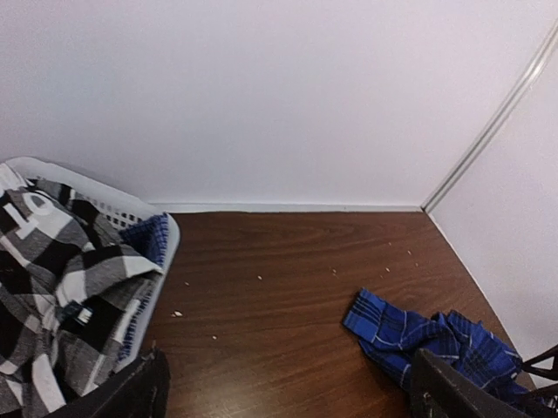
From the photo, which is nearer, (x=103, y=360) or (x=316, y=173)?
(x=103, y=360)

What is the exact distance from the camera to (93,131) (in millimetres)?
323

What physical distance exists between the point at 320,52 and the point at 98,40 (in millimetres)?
292

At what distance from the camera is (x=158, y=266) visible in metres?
0.235

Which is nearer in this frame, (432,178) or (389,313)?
(389,313)

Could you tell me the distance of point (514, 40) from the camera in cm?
45.2

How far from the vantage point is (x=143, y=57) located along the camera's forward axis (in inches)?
11.17

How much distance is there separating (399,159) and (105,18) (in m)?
0.624

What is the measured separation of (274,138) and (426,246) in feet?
1.627

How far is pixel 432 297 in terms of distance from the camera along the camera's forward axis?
0.567 metres

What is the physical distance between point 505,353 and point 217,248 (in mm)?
500

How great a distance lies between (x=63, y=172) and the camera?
28.0 centimetres

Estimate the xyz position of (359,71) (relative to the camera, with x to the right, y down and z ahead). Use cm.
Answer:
(11.7, -23.3, 41.8)

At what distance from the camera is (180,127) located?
379mm

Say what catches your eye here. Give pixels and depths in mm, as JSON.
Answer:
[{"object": "black-and-white checked shirt", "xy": [60, 287], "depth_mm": 182}]

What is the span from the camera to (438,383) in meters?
0.071

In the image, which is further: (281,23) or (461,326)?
(461,326)

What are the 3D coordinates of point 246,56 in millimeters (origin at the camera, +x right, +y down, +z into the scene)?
(-52, -209, 338)
